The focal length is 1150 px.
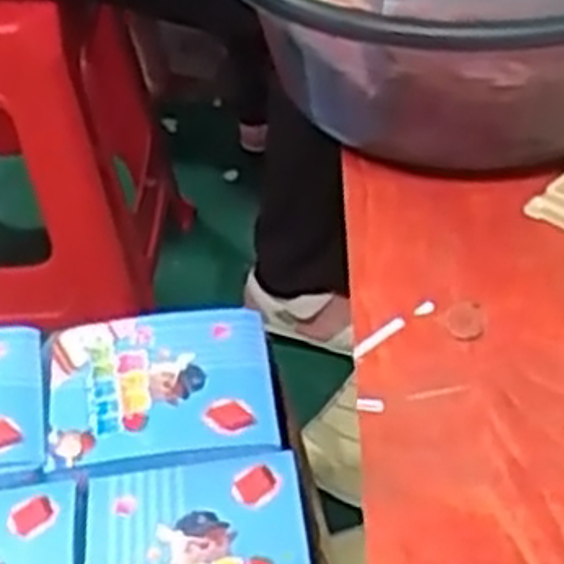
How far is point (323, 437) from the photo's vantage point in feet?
4.223

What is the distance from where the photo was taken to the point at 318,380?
1405mm

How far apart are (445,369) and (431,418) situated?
28 mm

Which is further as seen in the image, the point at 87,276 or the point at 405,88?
the point at 87,276

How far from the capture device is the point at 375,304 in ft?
1.674

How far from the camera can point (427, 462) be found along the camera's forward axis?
0.432m

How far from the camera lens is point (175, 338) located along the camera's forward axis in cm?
88.2

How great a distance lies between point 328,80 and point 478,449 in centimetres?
20.4

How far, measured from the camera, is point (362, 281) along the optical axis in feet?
1.711

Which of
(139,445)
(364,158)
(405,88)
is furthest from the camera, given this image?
(139,445)

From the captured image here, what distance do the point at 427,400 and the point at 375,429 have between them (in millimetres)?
25

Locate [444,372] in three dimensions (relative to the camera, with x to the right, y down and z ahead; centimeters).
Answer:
(6.6, 3.7, 46.7)

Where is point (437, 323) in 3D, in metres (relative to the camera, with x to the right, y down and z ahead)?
(0.067, 0.018, 0.493)

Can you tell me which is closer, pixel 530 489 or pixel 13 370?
pixel 530 489

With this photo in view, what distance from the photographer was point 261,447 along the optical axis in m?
0.803

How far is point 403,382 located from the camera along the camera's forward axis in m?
0.465

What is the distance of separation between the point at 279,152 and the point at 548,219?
1.112m

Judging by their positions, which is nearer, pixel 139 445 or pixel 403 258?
pixel 403 258

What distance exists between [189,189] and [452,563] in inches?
54.96

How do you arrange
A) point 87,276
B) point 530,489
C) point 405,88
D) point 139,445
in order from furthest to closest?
point 87,276 > point 139,445 > point 405,88 > point 530,489

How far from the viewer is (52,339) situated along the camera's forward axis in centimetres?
89.2

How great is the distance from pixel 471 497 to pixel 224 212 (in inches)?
51.28

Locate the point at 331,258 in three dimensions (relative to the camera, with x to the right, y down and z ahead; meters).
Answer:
(0.057, -0.027, 1.314)
